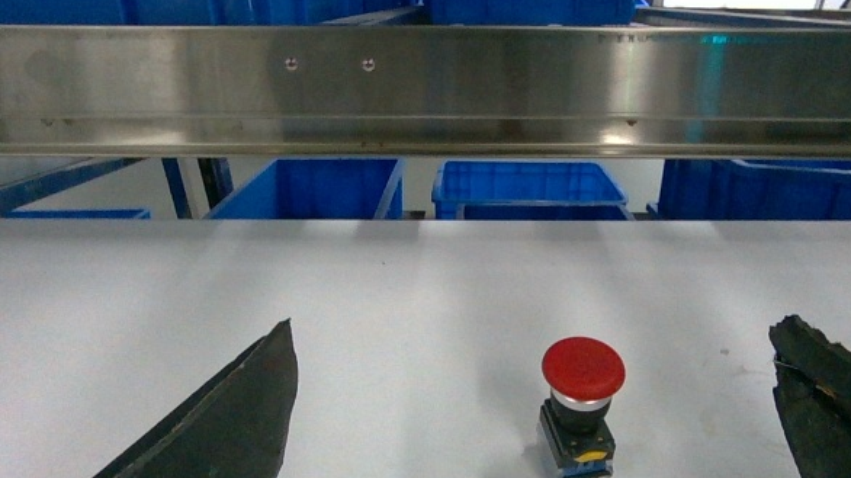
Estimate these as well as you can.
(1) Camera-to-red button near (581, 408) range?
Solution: It's roughly 265mm from the lens.
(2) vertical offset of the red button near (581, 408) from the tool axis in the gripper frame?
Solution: The red button near (581, 408) is 137mm down.
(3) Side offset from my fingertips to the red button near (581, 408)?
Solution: Close to 39mm right.
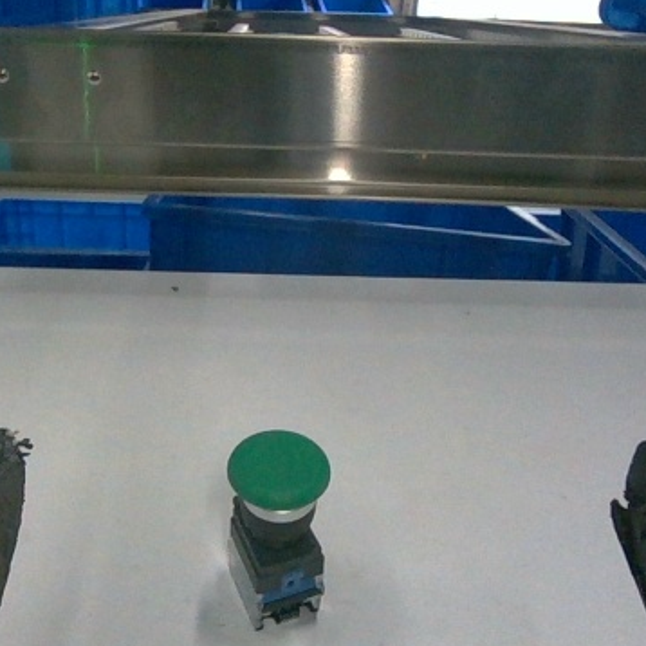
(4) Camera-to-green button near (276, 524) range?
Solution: It's roughly 258mm from the lens.
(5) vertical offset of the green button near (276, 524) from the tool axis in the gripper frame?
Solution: The green button near (276, 524) is 131mm down.
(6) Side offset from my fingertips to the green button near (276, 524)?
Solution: Close to 3mm left.
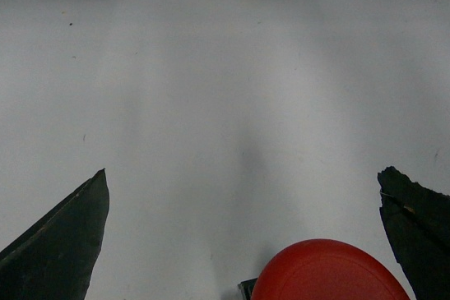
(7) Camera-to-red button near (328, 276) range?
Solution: It's roughly 89mm from the lens.
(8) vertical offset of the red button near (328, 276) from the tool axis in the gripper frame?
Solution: The red button near (328, 276) is 13mm down.
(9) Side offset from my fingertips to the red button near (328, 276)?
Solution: Close to 23mm right.
